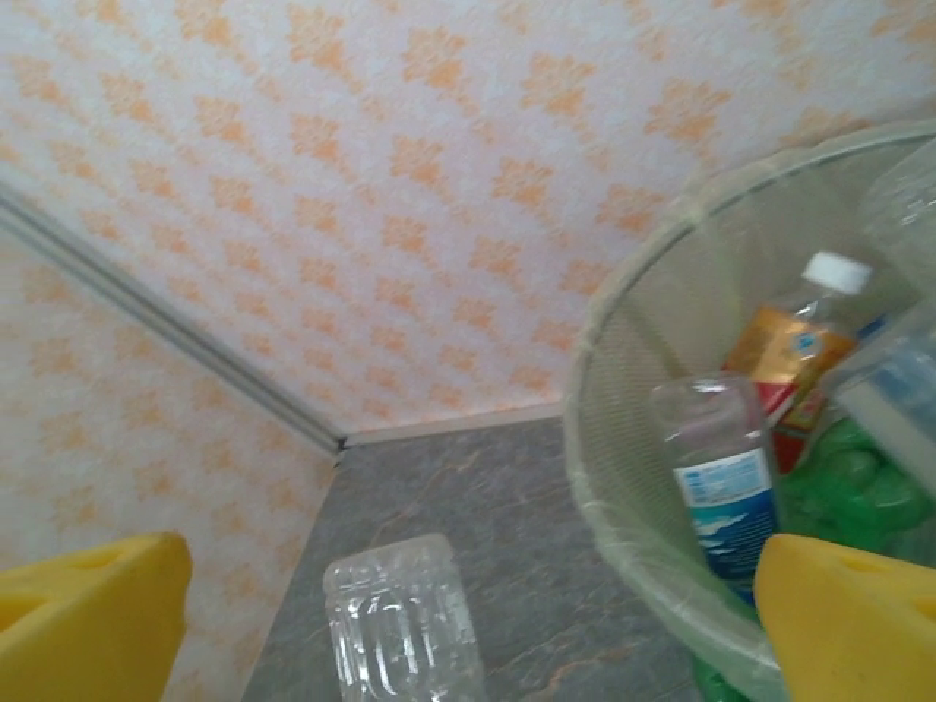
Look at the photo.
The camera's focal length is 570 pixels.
If a grasp were aimed at the exact centre of this view, on which side of the gripper would the bottle at pixel (710, 423) be, left or right? Format: JSON
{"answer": "right"}

If this image were rotated 180 degrees, which side of the white cap at pixel (834, 271) would the gripper be on, left or right? Format: JSON
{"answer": "right"}

